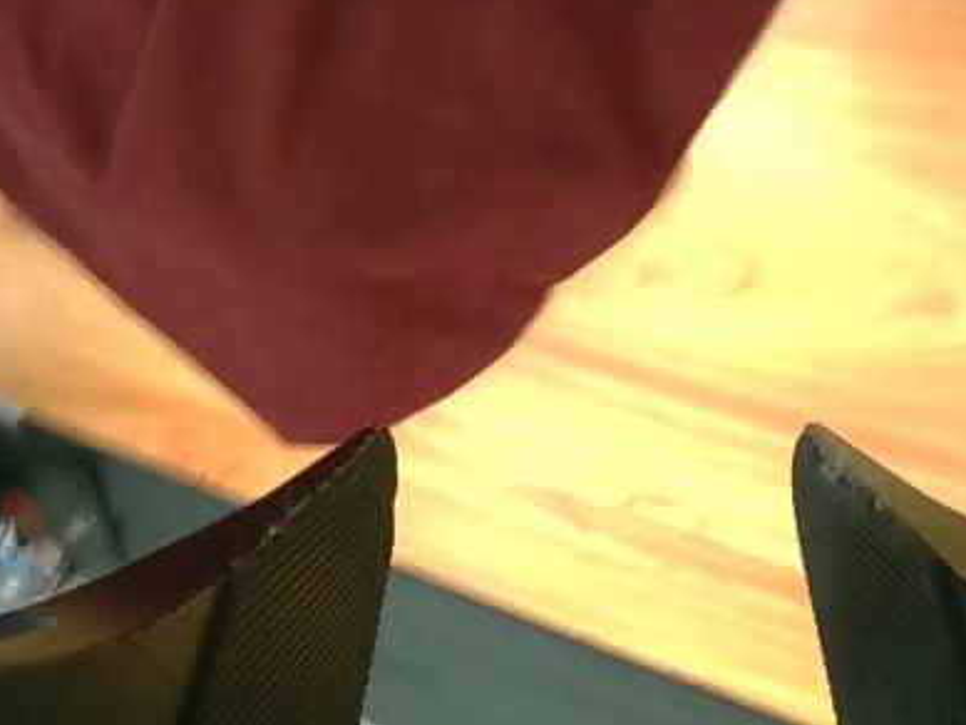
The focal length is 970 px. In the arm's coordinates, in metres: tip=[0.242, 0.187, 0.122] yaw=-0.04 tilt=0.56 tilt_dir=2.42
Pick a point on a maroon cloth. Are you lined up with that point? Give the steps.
Maroon cloth: pixel (334, 31)
Spot straight below the gripper: (794, 207)
Offset right in the image ≈ -0.120 m
Offset up in the image ≈ 0.034 m
Image right, in the arm's axes = (cos(yaw), sin(yaw)) = (cos(-0.04), sin(-0.04)) = (0.999, -0.040)
Image up, in the arm's axes = (-sin(yaw), cos(yaw)) = (0.040, 0.999)
Move = offset right · image right + offset up · image up = -0.120 · (0.999, -0.040) + 0.034 · (0.040, 0.999) = (-0.119, 0.039) m
New position = tip + move = (0.242, 0.187) + (-0.119, 0.039) = (0.123, 0.226) m
Distance to move = √((-0.119)² + 0.039²) = 0.125 m
Lined up (within 0.02 m)? 0.125 ≥ 0.02, so no
